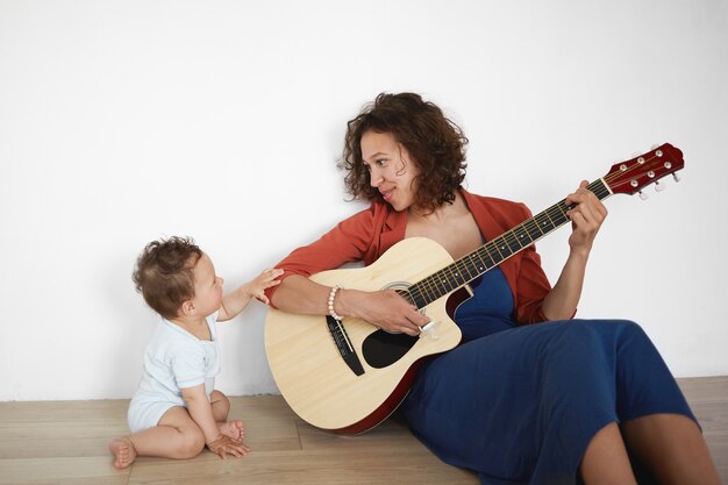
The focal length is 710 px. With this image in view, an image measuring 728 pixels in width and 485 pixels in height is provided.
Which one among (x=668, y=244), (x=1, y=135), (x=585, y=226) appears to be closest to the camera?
(x=585, y=226)

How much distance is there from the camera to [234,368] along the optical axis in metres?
2.42

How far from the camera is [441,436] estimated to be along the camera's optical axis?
1.88m

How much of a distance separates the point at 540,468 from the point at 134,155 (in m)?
1.56

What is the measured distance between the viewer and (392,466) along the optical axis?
6.13ft

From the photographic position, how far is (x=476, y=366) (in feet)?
5.79

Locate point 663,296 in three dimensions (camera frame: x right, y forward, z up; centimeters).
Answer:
(114, 268, -20)

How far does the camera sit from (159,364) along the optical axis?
6.47 feet

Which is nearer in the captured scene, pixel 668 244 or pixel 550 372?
pixel 550 372

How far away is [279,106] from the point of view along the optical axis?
7.67 feet

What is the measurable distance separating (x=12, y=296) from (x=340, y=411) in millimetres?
1144

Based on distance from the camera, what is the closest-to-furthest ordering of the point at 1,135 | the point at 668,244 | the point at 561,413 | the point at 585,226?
the point at 561,413
the point at 585,226
the point at 1,135
the point at 668,244

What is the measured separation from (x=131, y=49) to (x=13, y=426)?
1.20 metres

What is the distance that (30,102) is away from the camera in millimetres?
2217

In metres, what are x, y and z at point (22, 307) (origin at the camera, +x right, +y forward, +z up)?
(-1.10, 2.27, -0.21)

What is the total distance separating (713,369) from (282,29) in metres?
2.07

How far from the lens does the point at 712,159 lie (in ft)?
8.68

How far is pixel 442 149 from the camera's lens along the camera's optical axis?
2.18 m

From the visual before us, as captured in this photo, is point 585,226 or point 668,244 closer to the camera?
point 585,226

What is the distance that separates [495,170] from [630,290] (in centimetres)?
71

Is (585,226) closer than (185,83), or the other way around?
(585,226)

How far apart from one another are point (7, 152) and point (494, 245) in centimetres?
153

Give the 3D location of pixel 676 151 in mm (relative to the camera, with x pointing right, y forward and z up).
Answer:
(817, 1848, 237)
